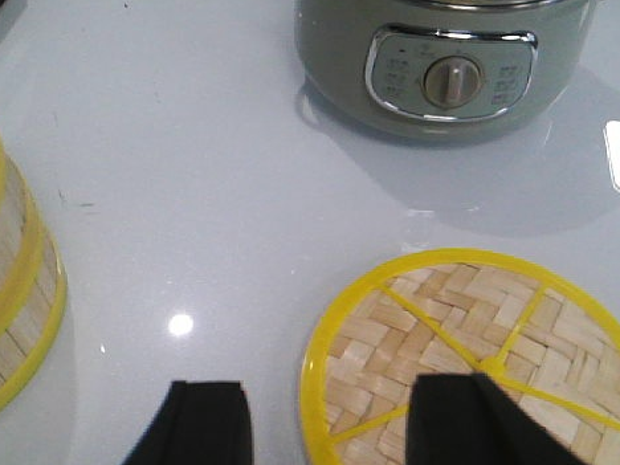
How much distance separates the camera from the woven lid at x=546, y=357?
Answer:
About 393 millimeters.
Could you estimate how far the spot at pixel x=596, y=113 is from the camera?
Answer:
About 585 millimeters.
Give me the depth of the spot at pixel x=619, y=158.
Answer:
About 550 millimeters.
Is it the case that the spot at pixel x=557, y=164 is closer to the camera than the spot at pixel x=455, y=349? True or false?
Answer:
False.
